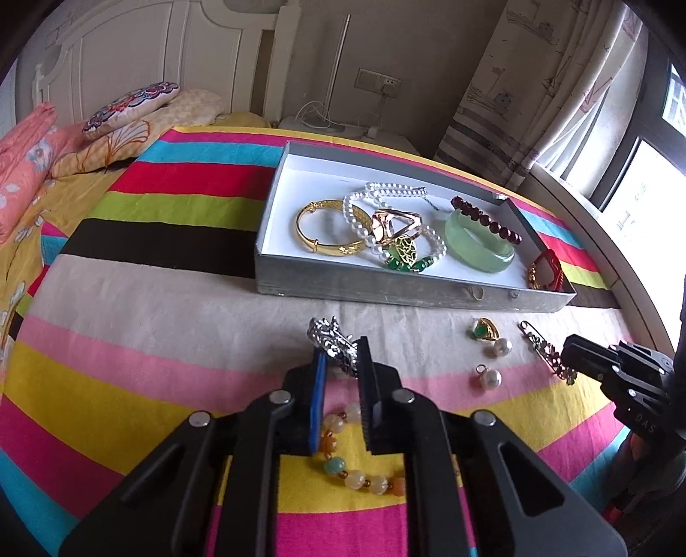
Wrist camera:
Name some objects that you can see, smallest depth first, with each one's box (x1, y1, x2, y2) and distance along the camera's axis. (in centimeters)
beaded bracelet: [319, 402, 406, 497]; 11.0 cm
pearl earring: [475, 364, 502, 390]; 13.6 cm
pearl earring: [492, 337, 513, 357]; 15.6 cm
green gemstone gold ring: [472, 317, 499, 341]; 16.4 cm
gold bangle: [295, 200, 372, 256]; 18.4 cm
green jade bangle: [445, 210, 514, 273]; 21.1 cm
dark red bead bracelet: [451, 196, 522, 245]; 23.4 cm
white pearl necklace: [343, 183, 447, 262]; 23.6 cm
gray box: [256, 141, 576, 312]; 25.6 cm

